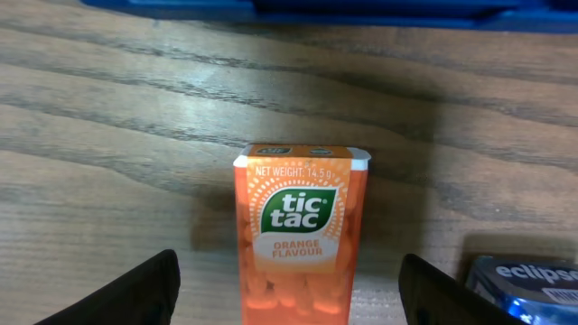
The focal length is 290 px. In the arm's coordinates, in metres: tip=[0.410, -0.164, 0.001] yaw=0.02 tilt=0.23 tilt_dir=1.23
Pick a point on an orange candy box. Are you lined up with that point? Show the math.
Orange candy box: at (302, 225)
Where the gripper would land: (283, 271)
Offset right in the picture ≈ 0.006 m
Offset up in the picture ≈ 0.020 m
Picture right, in the arm's axes = (cos(yaw), sin(yaw)) = (cos(0.02), sin(0.02)) = (1.000, 0.020)
Picture up, in the arm's axes = (-sin(yaw), cos(yaw)) = (-0.020, 1.000)
Move = offset right × picture right + offset up × picture up = 0.006 × (1.000, 0.020) + 0.020 × (-0.020, 1.000) = (0.006, 0.020) m
Target = tip + move = (0.410, -0.164) + (0.006, 0.020) = (0.416, -0.144) m
Distance to move = √(0.006² + 0.020²) = 0.021 m
Lined up (within 0.02 m)? 0.021 ≥ 0.02, so no
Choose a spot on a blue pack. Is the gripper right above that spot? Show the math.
Blue pack: at (529, 280)
Where the gripper would land: (283, 271)
Offset right in the picture ≈ 0.079 m
Offset up in the picture ≈ -0.001 m
Picture right, in the arm's axes = (cos(yaw), sin(yaw)) = (cos(0.02), sin(0.02)) = (1.000, 0.020)
Picture up, in the arm's axes = (-sin(yaw), cos(yaw)) = (-0.020, 1.000)
Move = offset right × picture right + offset up × picture up = 0.079 × (1.000, 0.020) + (-0.001) × (-0.020, 1.000) = (0.079, 0.001) m
Target = tip + move = (0.410, -0.164) + (0.079, 0.001) = (0.489, -0.163) m
Distance to move = √(0.079² + 0.001²) = 0.079 m
Lined up (within 0.02 m)? 0.079 ≥ 0.02, so no
